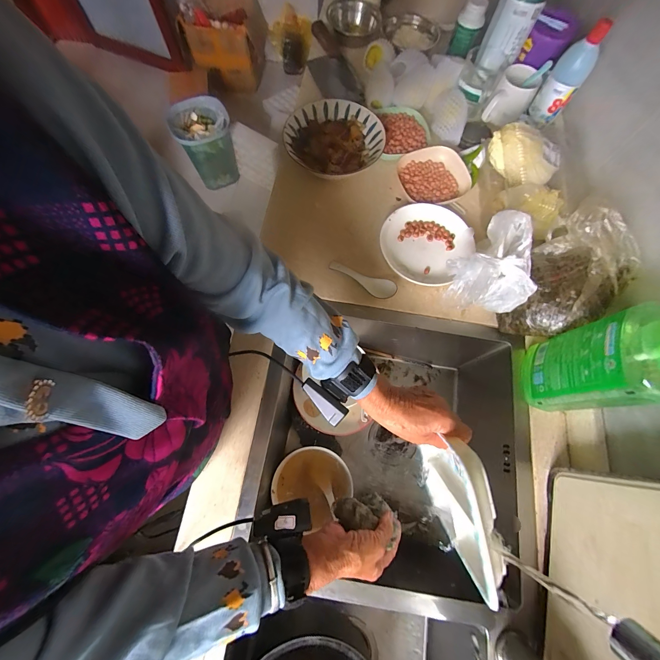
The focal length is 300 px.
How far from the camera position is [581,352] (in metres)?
0.403

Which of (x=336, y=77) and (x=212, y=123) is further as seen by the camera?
(x=212, y=123)

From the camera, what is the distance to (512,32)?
606 mm

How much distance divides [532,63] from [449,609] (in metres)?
1.036

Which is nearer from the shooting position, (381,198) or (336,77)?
(381,198)

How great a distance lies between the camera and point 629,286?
0.432 meters

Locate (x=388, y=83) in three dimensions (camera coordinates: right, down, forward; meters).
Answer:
(0.140, -0.591, 0.716)

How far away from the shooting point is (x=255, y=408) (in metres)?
0.487

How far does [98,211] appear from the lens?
155 millimetres

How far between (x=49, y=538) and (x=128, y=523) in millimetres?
74

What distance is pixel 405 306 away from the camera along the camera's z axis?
1.814 ft

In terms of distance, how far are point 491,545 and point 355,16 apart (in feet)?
3.979

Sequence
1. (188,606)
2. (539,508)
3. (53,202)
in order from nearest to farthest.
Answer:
1. (53,202)
2. (188,606)
3. (539,508)

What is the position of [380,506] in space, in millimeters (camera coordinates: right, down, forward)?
(75, 262, 435)

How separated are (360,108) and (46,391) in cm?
74.3

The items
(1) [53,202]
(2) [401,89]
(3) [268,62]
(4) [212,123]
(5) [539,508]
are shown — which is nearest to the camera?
(1) [53,202]

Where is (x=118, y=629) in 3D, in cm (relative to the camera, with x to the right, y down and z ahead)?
(-16.5, 23.4, 22.6)

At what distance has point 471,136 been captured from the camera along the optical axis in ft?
2.195

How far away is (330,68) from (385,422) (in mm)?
943

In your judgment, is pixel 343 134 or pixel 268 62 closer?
pixel 343 134

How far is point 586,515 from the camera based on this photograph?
38.7cm

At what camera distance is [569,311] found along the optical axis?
1.465ft

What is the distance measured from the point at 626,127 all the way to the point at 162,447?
3.324 ft
